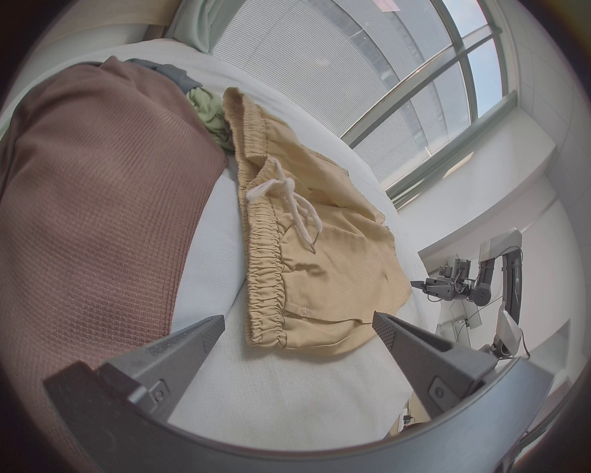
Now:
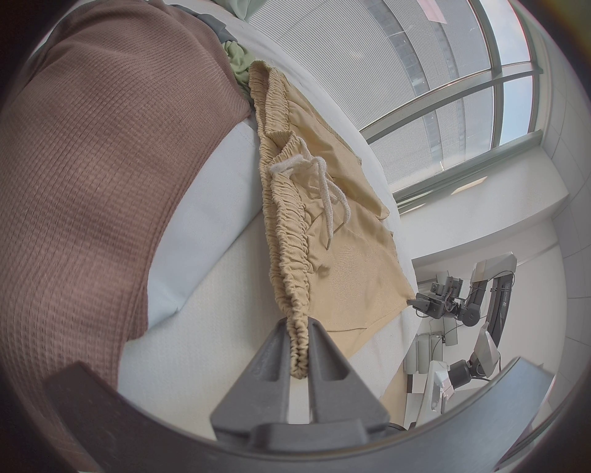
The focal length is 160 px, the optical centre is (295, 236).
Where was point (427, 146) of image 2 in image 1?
[410, 136]
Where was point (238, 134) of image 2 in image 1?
[219, 193]
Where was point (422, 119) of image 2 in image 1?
[399, 111]
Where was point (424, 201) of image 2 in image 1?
[419, 191]
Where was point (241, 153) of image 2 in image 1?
[224, 214]
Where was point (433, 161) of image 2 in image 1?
[418, 150]
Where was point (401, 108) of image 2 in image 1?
[377, 105]
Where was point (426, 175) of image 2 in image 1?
[415, 164]
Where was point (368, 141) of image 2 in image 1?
[352, 146]
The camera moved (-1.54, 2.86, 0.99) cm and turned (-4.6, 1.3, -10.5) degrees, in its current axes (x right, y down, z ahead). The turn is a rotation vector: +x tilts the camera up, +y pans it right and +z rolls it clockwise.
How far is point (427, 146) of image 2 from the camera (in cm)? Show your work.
Match in image 1: (410, 136)
Lens distortion: too large to triangulate
Depth ≈ 122.4 cm
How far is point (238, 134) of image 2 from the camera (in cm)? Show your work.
Match in image 1: (219, 193)
Lens distortion: too large to triangulate
Depth ≈ 12.6 cm
